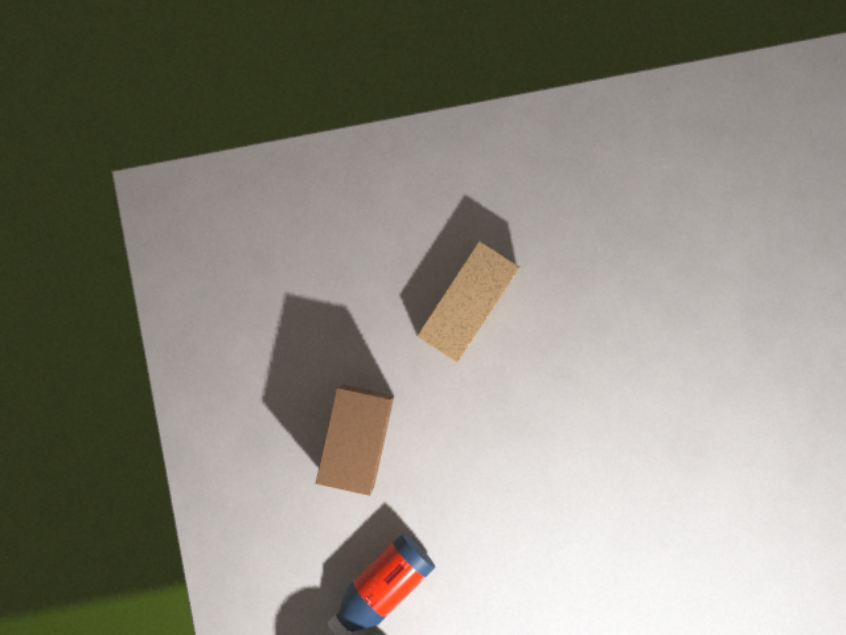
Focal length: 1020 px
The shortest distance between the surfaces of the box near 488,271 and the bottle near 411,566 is 20.5 cm.
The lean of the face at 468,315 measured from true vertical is 90 degrees.
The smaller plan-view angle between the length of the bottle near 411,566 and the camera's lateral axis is 45 degrees.
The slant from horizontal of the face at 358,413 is 0 degrees.
